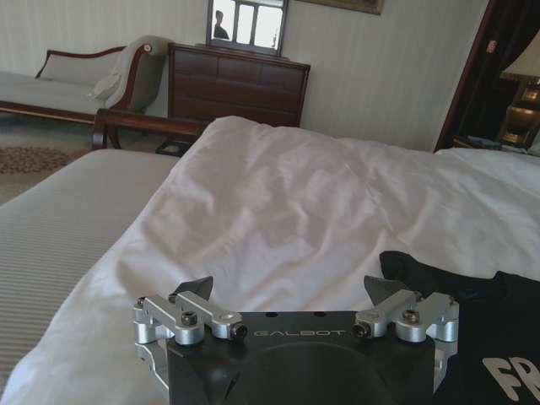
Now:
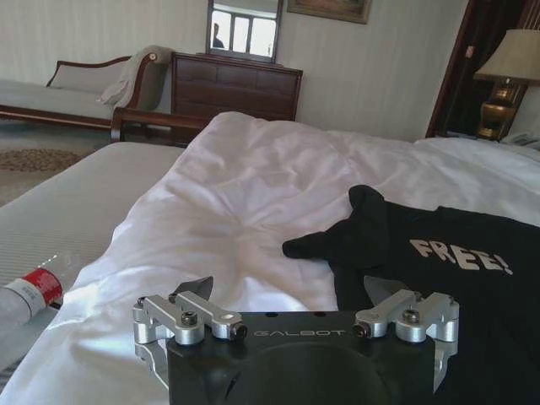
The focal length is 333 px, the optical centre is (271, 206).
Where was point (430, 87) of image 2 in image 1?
[446, 84]
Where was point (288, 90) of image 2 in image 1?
[294, 86]
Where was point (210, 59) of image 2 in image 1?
[210, 51]
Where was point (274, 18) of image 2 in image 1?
[281, 6]
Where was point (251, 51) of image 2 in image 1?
[256, 43]
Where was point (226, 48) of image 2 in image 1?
[229, 39]
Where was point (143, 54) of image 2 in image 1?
[137, 45]
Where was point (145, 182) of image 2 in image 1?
[123, 207]
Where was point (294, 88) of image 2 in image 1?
[301, 84]
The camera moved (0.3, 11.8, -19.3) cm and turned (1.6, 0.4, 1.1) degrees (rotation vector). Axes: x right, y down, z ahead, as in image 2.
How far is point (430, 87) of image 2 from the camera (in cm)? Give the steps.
In image 1: (446, 84)
Lens distortion: small
Corrected for the turn = (446, 84) rotated by (-1.6, -0.4, -1.1) degrees = (439, 92)
Shift in x = 439 - 430 = 9 px, too small to triangulate
Depth ≈ 353.2 cm
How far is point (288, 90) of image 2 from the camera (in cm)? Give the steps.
In image 1: (294, 86)
Lens distortion: small
Corrected for the turn = (294, 86) rotated by (-1.6, -0.4, -1.1) degrees = (289, 96)
Shift in y = 96 - 90 = 6 px, too small to triangulate
Depth ≈ 302.0 cm
